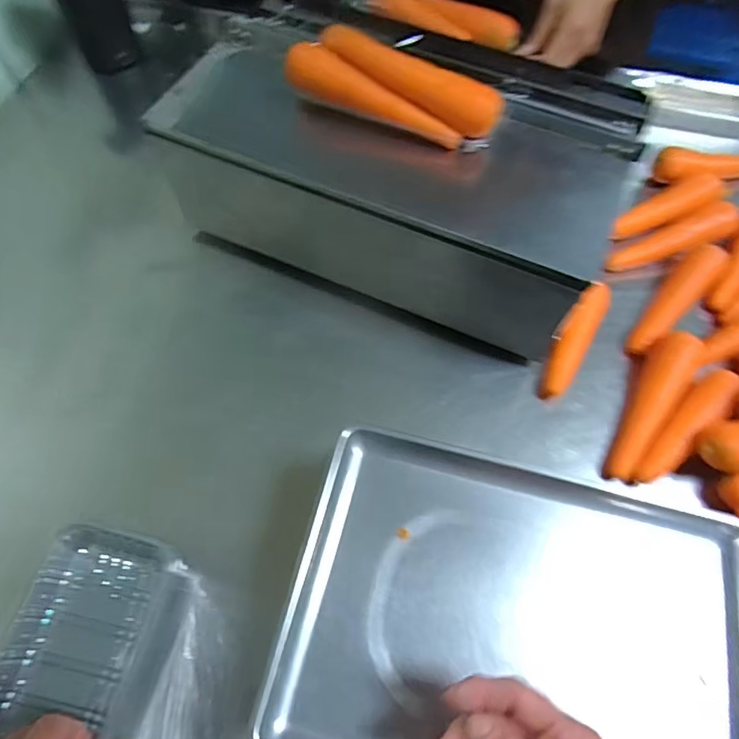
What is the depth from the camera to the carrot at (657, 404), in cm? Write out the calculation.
Opposite edges: (688, 332), (608, 479)
Real size across the view ≈ 17.8 cm
Size in pixels = √((688 - 608)² + (479 - 332)²) = 167 px
Focal length ≈ 500 px
Depth = focal length · real size / size in pixels = 500 · 17.8 / 167 = 53.3 cm
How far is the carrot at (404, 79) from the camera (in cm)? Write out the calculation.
Opposite edges: (330, 26), (496, 125)
Real size across the view ≈ 19.5 cm
Size in pixels = √((496 - 330)² + (125 - 26)²) = 193 px
Depth = focal length · real size / size in pixels = 500 · 19.5 / 193 = 50.5 cm
